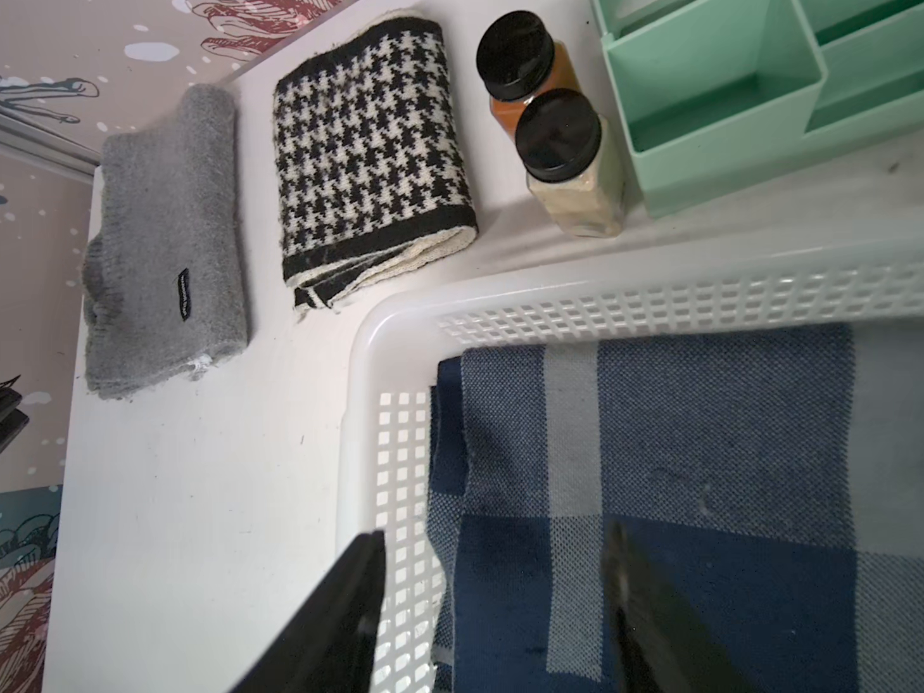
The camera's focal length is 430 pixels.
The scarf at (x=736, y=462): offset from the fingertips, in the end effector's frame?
0.124 m right, 0.072 m down, 0.100 m forward
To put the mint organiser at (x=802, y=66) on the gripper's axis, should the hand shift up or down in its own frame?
up
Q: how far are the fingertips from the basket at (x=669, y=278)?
0.135 m
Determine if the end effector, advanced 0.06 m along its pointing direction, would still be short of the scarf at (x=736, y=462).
yes
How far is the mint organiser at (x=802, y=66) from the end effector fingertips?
0.240 m
